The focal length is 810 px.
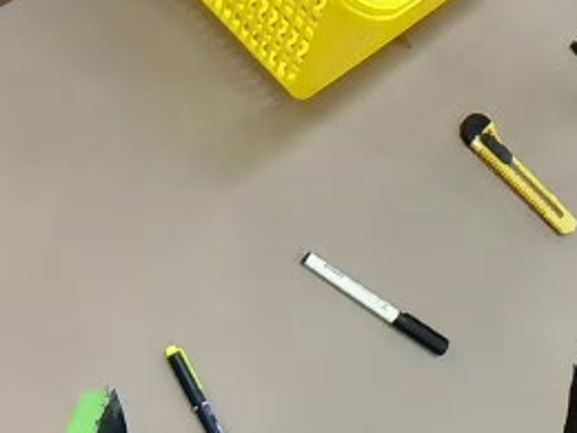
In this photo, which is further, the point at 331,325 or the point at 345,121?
the point at 345,121

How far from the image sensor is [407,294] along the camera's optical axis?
65.6cm

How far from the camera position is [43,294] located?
57.2 centimetres

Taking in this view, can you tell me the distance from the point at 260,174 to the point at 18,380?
10.10 inches

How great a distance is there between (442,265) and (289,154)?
0.529ft

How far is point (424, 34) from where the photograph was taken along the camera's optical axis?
2.544ft

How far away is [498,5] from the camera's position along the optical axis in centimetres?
82.4

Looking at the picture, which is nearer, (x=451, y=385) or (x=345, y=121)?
(x=451, y=385)

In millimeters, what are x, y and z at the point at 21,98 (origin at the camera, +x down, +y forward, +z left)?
(-93, 626, 218)

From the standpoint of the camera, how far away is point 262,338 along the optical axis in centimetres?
60.7

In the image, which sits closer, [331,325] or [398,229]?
[331,325]

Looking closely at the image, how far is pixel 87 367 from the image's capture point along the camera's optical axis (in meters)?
0.56

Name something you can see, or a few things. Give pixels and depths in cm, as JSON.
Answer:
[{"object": "box cutter", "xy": [520, 174], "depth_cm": 72.9}, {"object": "black pen", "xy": [211, 427], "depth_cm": 56.3}]

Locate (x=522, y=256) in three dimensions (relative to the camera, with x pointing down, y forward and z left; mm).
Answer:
(38, 705, -211)

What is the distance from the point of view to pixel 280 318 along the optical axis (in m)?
0.62

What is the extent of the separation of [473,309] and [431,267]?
0.169ft

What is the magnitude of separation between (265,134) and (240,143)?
2.4 cm

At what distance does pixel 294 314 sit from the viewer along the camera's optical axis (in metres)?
0.62
